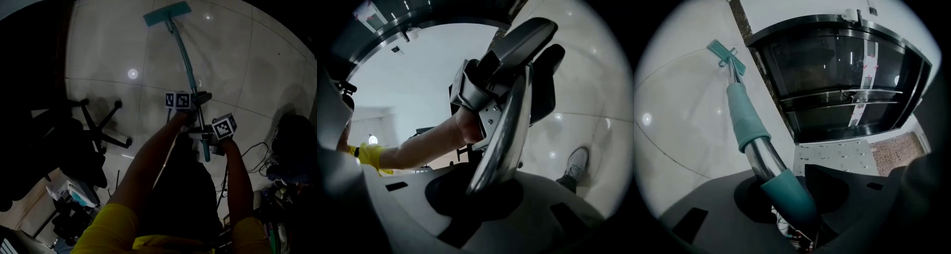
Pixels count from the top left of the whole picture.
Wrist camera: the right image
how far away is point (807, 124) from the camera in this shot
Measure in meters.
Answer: Somewhere near 1.44 m.
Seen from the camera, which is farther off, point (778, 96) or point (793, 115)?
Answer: Probably point (793, 115).
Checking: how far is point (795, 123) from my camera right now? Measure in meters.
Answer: It's roughly 1.44 m from the lens.
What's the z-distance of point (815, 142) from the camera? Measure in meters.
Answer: That's 1.57 m.
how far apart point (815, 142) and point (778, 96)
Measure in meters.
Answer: Roughly 1.18 m in a straight line.
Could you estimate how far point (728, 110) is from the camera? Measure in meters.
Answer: 0.35 m from the camera.
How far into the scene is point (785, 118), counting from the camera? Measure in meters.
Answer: 1.27 m or so.
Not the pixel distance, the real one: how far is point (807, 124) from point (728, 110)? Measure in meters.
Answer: About 1.28 m.
